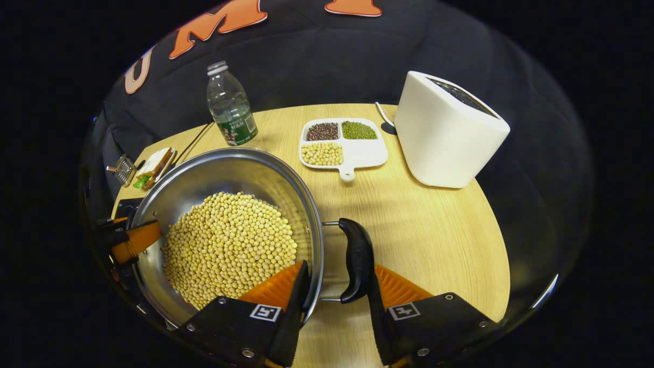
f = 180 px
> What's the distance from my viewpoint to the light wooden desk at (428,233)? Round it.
That's 20 cm.
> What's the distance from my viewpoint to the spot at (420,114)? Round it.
That's 21 cm.
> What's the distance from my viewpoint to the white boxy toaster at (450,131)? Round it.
That's 16 cm.
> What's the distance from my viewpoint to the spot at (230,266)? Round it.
That's 16 cm.
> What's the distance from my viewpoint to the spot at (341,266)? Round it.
That's 19 cm.
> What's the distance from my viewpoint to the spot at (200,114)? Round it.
That's 43 cm.
